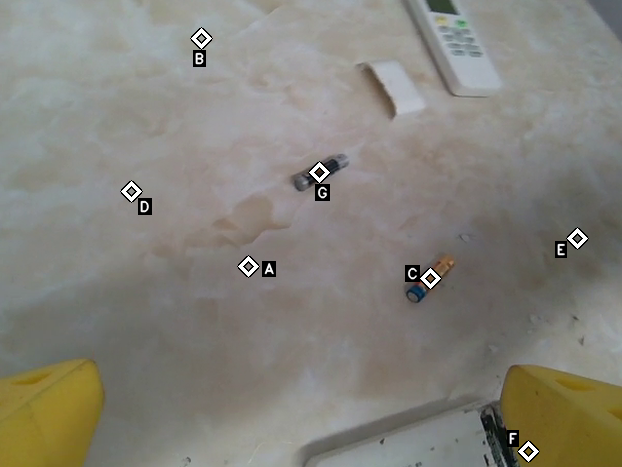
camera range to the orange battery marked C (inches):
10.2
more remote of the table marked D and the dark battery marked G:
dark battery
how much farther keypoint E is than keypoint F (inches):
10.1
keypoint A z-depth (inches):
8.9
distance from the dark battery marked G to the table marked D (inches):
4.4
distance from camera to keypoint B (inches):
11.1
